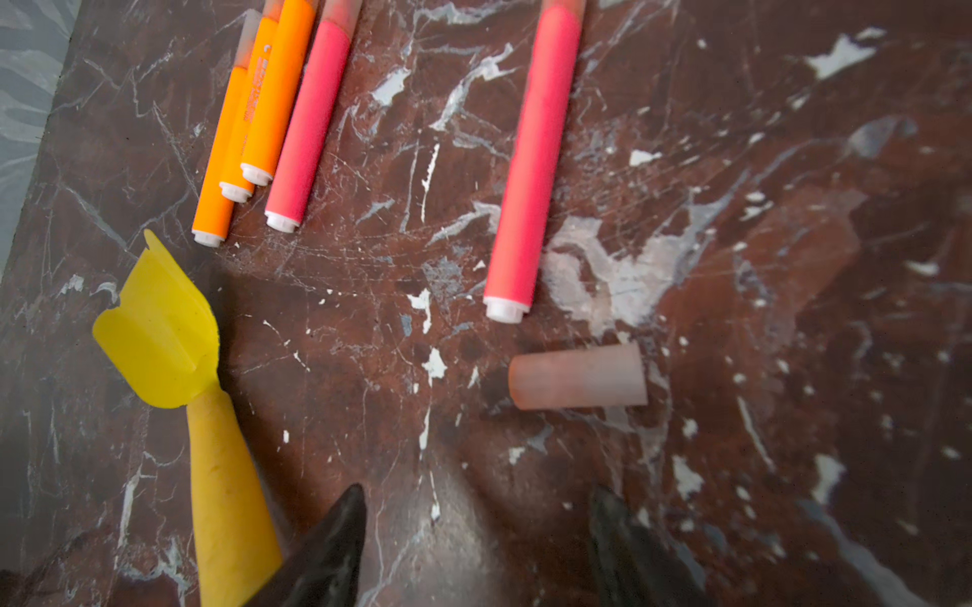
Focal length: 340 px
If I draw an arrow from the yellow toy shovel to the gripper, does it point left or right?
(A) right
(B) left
A
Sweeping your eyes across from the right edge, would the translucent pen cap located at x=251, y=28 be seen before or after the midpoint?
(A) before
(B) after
B
